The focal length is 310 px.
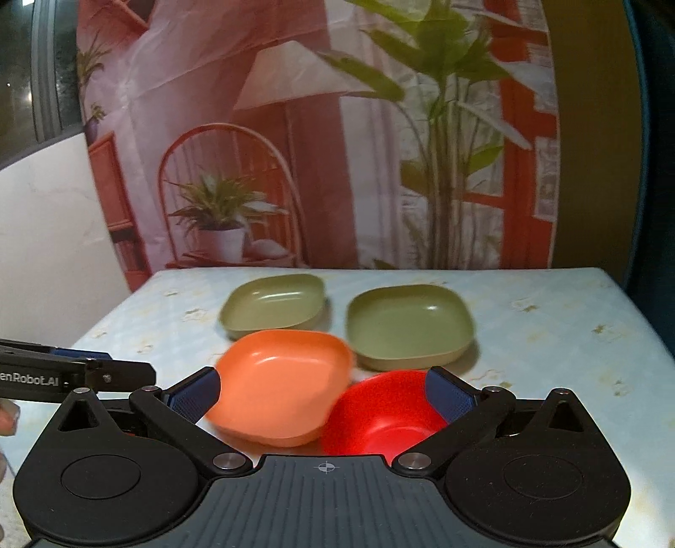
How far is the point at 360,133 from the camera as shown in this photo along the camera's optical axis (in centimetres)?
51.2

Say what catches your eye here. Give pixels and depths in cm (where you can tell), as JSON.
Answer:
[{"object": "orange square plate", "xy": [282, 387], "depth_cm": 32.3}, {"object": "white wall", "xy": [50, 235]}]

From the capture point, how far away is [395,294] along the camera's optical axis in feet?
1.372

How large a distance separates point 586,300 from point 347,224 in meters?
0.462

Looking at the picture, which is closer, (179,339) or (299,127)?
(179,339)

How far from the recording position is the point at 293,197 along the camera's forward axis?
62.4 centimetres

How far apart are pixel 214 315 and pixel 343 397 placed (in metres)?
0.311

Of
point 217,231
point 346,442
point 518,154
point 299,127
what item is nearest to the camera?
point 346,442

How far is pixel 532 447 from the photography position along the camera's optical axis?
0.175 ft

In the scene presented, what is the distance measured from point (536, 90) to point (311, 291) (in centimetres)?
51.8

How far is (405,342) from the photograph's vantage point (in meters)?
0.358

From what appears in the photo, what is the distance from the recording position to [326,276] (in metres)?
0.560

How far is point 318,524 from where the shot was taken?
0.041 m

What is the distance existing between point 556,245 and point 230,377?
23.10 inches

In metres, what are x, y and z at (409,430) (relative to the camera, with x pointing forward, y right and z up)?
(0.250, 0.075, -0.116)

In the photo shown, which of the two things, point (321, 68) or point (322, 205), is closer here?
point (321, 68)

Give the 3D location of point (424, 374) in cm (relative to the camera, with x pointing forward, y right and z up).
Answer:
(24.8, 8.4, -6.5)

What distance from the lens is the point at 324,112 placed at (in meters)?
0.510
